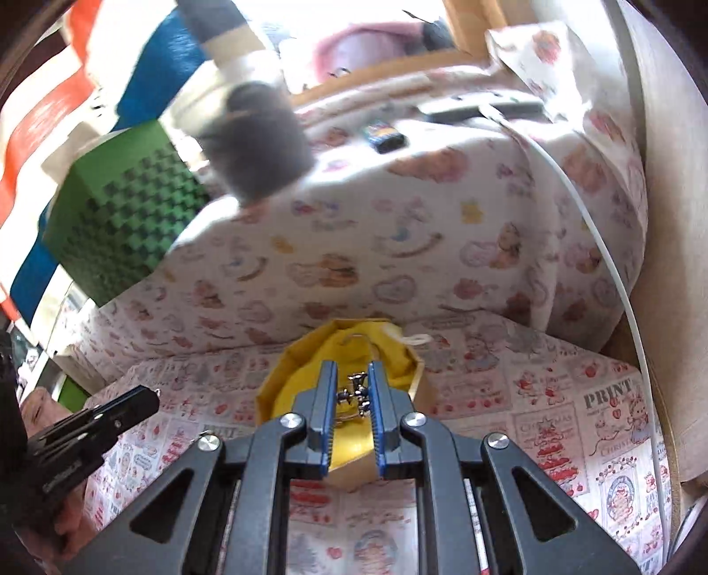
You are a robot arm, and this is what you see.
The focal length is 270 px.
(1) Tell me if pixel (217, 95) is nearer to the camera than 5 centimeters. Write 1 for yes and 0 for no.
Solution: 0
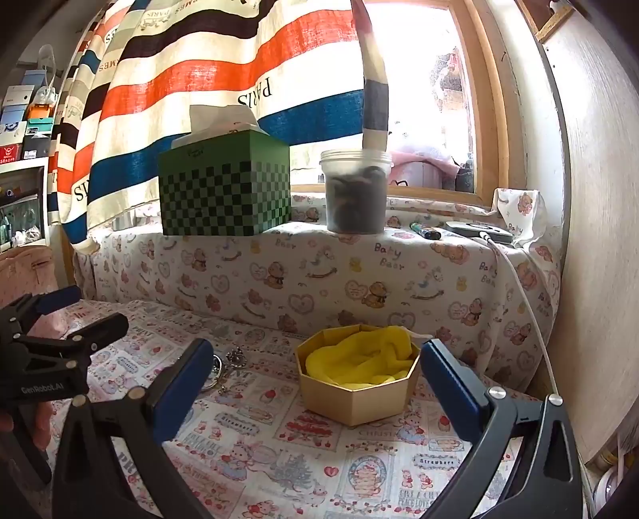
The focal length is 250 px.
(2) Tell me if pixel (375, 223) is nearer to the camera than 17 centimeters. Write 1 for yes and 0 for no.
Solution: 0
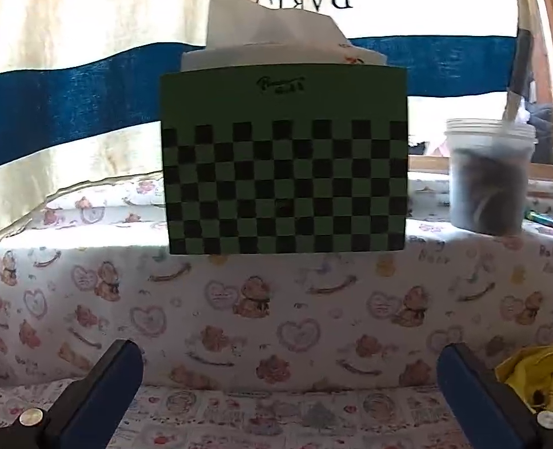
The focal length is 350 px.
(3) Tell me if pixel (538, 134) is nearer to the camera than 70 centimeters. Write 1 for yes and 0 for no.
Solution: 1
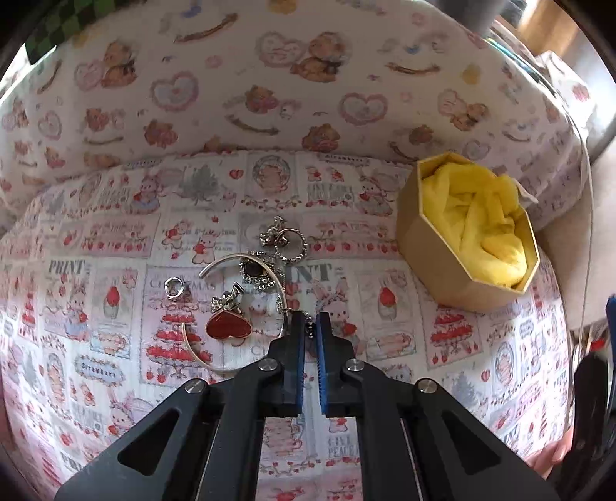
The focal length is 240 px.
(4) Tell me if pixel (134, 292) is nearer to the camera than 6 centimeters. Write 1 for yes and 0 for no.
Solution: 0
